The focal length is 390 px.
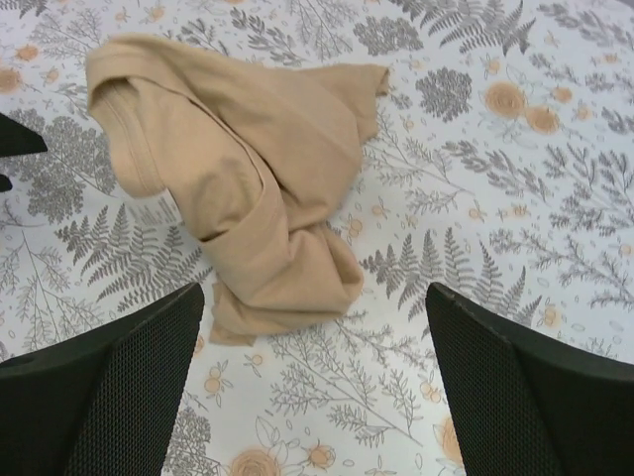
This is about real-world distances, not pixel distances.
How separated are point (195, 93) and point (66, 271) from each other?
0.678 ft

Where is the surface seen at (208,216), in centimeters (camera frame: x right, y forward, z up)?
(-7.4, 26.3, 1.7)

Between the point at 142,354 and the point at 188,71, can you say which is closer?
the point at 142,354

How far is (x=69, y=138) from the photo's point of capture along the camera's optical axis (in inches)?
15.35

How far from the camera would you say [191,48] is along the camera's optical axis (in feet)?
0.89

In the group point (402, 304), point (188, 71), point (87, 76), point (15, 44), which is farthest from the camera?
point (15, 44)

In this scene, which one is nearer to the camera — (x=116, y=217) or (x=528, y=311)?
(x=528, y=311)

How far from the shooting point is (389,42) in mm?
409

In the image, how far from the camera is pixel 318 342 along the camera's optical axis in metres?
0.33

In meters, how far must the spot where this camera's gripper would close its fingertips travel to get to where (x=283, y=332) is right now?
0.17

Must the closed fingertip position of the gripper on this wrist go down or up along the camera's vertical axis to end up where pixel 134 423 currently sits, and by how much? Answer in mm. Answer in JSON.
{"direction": "down", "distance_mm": 25}

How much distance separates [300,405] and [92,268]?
22.3 cm

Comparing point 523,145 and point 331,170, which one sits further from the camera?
point 523,145

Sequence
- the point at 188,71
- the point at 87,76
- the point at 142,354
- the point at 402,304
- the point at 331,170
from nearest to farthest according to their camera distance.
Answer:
the point at 142,354 → the point at 87,76 → the point at 188,71 → the point at 331,170 → the point at 402,304

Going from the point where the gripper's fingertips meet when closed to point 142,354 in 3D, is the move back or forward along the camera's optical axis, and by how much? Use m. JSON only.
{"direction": "back", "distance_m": 0.052}

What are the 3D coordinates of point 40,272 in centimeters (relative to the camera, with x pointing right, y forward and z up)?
(-25.4, 35.2, -2.7)

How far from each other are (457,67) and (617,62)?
0.16 meters

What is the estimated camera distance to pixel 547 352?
81 mm

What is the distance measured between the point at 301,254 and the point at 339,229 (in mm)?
70

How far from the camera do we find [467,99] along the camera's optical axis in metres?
0.39

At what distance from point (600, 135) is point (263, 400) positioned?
0.40 metres

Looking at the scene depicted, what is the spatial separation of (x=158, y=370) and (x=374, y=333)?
0.24 m

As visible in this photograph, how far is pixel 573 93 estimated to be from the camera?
38.6cm

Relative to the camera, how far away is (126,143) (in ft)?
0.79

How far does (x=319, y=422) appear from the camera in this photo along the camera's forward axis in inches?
12.23

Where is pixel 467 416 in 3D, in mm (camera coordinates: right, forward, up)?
(42, 109, -49)

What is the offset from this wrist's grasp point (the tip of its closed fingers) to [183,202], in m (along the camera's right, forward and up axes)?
(-0.084, 0.098, 0.044)
